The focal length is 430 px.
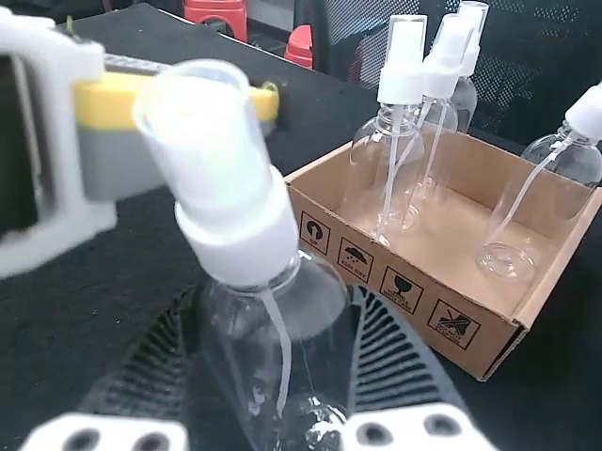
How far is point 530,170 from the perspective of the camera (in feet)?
0.812

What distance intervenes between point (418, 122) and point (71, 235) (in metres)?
0.206

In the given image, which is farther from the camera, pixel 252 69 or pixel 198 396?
pixel 252 69

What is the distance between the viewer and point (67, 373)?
219 millimetres

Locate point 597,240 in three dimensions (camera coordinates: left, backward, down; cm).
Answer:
(-21.8, -31.0, 1.4)

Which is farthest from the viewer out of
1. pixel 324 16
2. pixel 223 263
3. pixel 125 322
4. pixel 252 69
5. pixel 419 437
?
pixel 324 16

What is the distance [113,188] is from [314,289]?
0.055 meters

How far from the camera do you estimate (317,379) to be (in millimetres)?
114

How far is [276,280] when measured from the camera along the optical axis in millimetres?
106

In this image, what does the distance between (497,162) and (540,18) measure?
278mm

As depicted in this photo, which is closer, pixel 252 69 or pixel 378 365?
pixel 378 365

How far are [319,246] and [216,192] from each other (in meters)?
0.189

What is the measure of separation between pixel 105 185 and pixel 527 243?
27.3 cm

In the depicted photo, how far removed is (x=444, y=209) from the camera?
32.0 centimetres

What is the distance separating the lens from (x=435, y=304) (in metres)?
0.219

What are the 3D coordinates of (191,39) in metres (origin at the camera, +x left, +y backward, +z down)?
(0.130, -0.532, -0.225)

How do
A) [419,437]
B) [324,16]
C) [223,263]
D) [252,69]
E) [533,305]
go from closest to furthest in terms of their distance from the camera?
[419,437]
[223,263]
[533,305]
[252,69]
[324,16]

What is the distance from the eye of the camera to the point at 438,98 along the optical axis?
248 millimetres

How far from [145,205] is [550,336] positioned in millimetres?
276

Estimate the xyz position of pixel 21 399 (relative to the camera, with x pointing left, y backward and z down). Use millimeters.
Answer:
(134, -207, 87)

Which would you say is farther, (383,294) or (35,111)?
(383,294)

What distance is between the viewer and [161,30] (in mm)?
551

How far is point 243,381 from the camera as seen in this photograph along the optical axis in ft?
0.369
